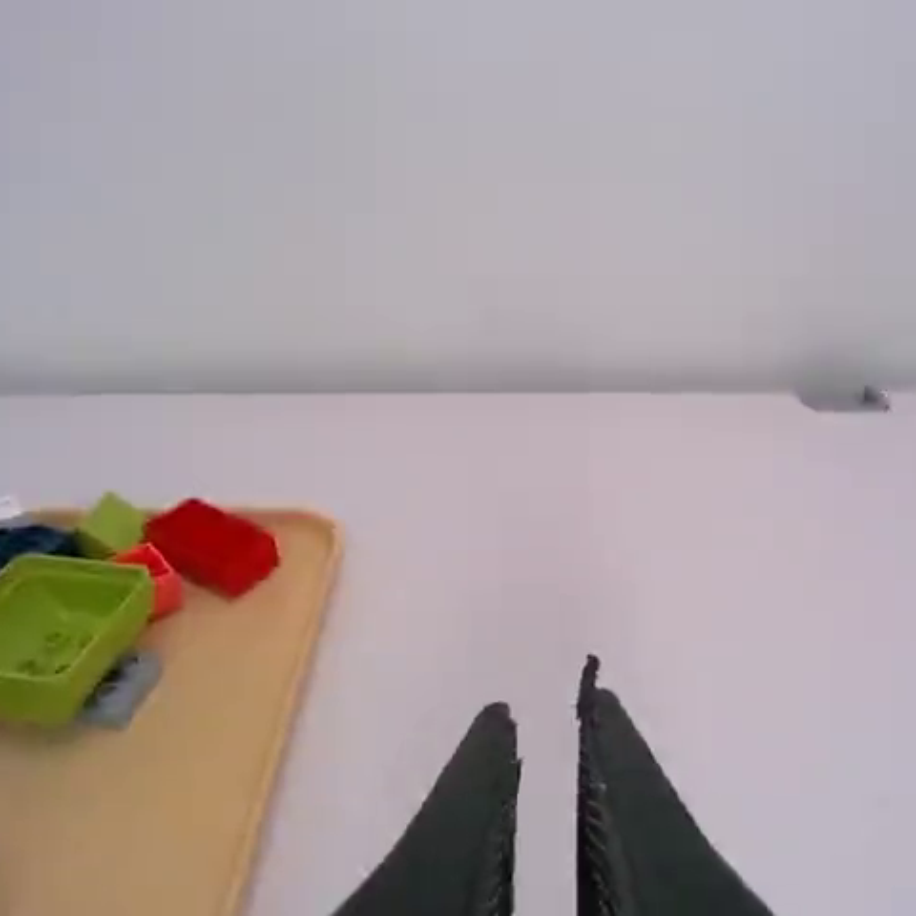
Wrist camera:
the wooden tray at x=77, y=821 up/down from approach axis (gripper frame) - down by 17 cm
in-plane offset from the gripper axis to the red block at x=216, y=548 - left by 17 cm; down by 13 cm
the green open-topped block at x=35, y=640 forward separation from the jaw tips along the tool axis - 17 cm
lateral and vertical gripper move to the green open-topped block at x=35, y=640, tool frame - left by 21 cm; down by 13 cm
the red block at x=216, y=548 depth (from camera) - 37 cm
